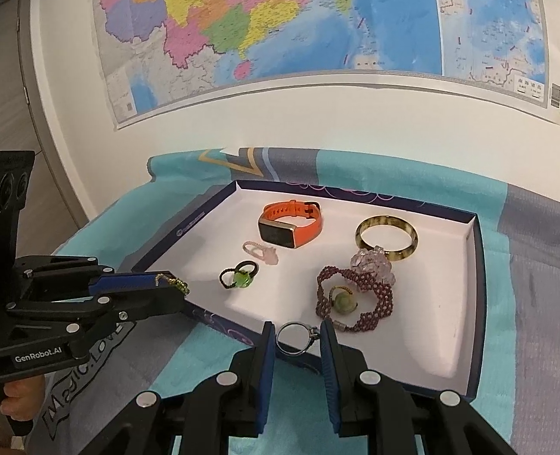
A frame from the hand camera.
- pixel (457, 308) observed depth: 165 mm
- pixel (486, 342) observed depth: 135 mm
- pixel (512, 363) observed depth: 113 mm
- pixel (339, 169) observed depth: 340 mm
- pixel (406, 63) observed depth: 236 mm
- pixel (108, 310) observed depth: 110 mm
